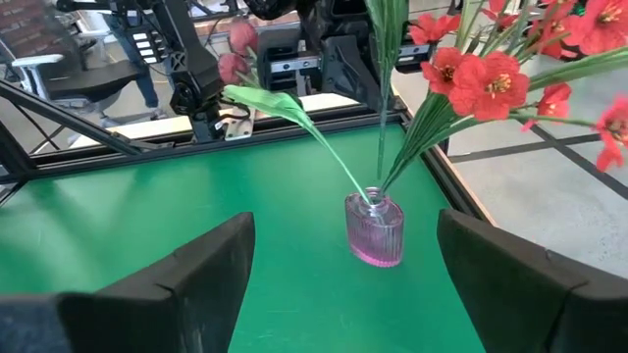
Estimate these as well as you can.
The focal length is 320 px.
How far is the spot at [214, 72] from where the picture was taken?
Approx. 0.533 m
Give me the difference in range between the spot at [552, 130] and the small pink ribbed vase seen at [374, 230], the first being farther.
Approx. 1.708 m
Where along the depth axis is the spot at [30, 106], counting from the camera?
Approx. 0.542 m
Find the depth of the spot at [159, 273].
Approx. 0.065 m
